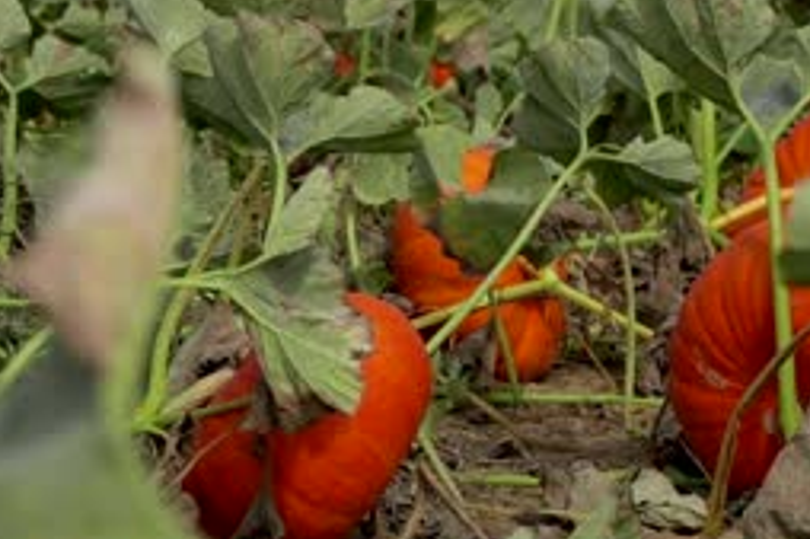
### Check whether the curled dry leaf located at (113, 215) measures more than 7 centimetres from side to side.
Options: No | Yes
No

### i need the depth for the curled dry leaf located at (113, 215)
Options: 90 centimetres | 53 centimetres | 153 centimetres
153 centimetres

